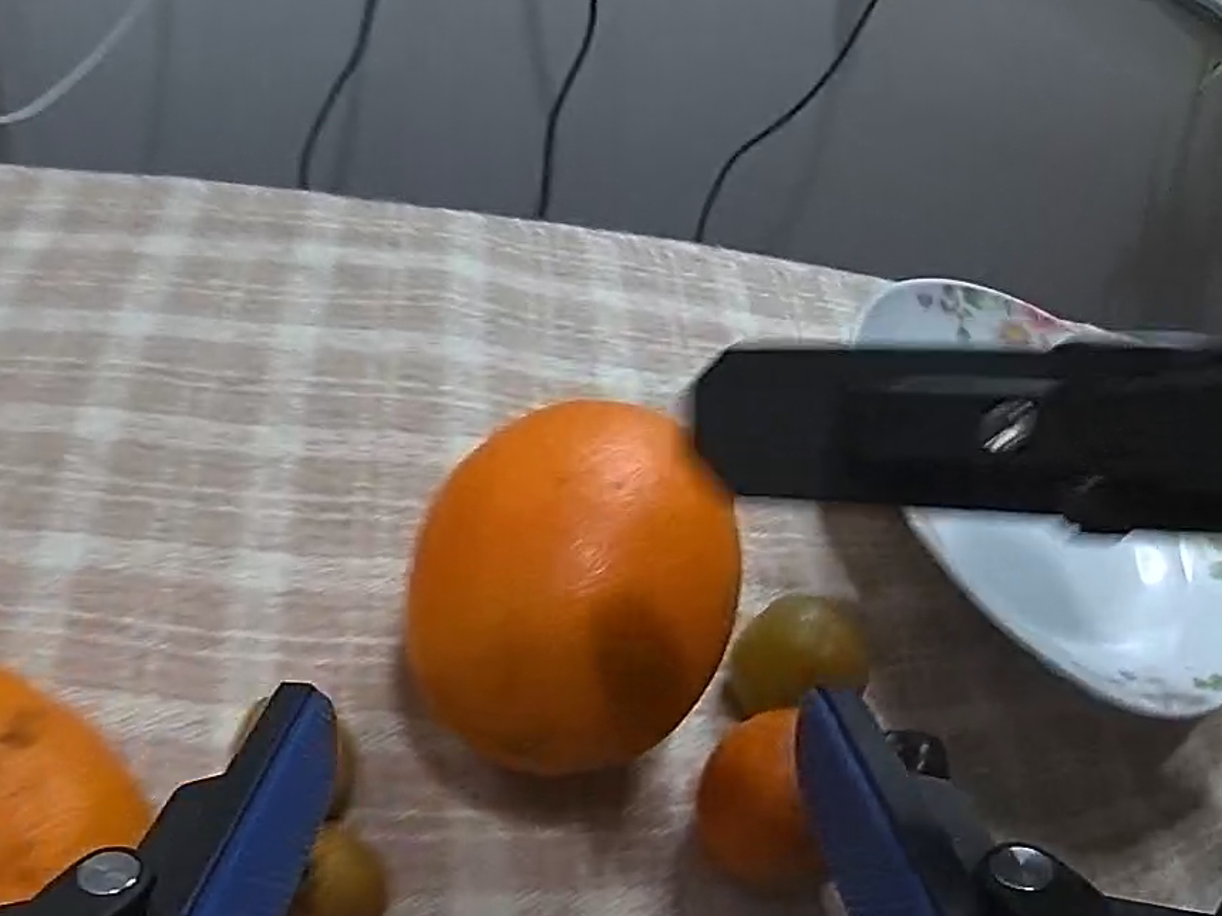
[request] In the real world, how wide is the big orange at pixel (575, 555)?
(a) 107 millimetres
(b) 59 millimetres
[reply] b
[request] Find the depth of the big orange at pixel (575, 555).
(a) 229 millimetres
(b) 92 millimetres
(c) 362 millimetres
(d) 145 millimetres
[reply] d
